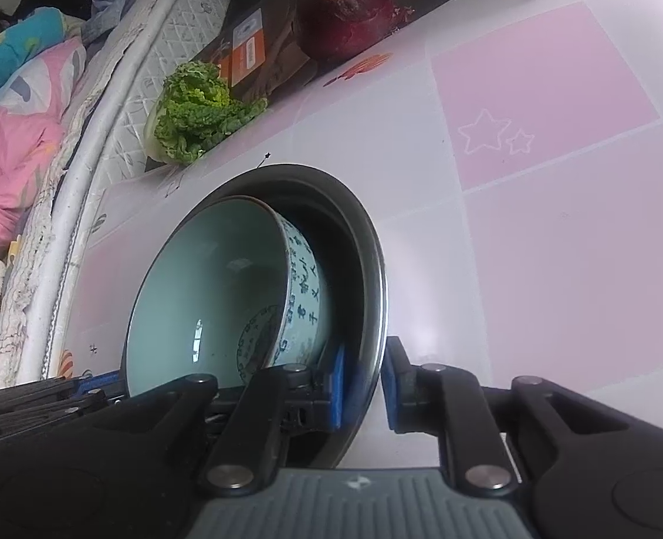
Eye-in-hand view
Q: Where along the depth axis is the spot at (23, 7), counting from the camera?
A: 49.7 inches.
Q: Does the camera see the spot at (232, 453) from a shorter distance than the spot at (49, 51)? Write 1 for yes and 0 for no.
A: 1
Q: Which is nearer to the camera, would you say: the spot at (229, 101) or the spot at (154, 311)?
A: The spot at (154, 311).
